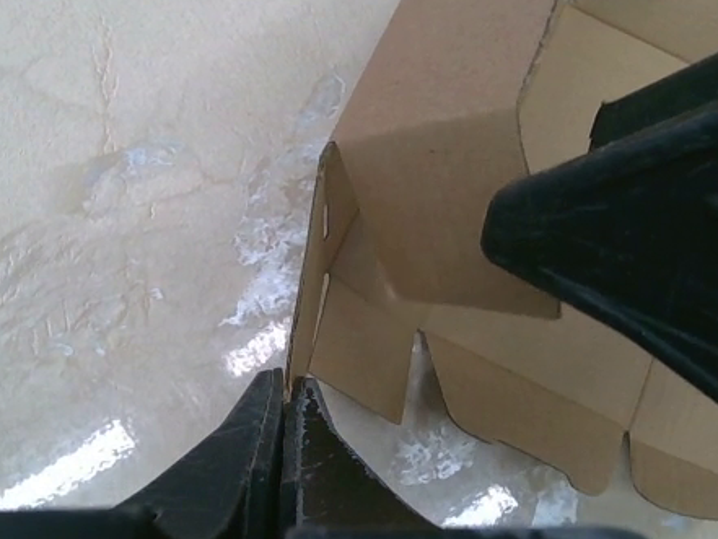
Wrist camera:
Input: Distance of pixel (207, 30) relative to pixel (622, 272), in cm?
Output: approximately 23.2 centimetres
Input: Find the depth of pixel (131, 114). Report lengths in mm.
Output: approximately 260 millimetres
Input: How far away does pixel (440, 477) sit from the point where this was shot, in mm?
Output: approximately 241 millimetres
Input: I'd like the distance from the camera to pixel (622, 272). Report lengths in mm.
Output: approximately 94 millimetres
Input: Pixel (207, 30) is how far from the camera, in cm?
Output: approximately 27.4 centimetres
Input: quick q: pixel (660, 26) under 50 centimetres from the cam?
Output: yes
